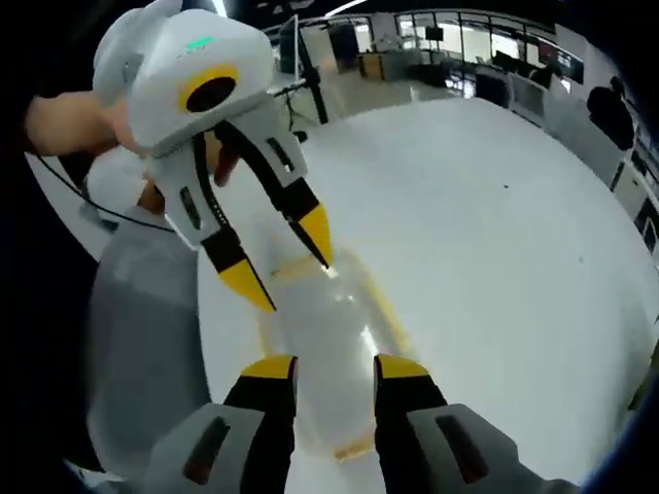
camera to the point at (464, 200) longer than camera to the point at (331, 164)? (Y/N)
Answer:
N
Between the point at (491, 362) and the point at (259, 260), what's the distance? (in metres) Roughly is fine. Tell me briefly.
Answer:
Looks like 0.35 meters.
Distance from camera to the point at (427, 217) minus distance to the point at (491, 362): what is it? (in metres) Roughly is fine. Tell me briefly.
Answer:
Estimated 0.13 meters.
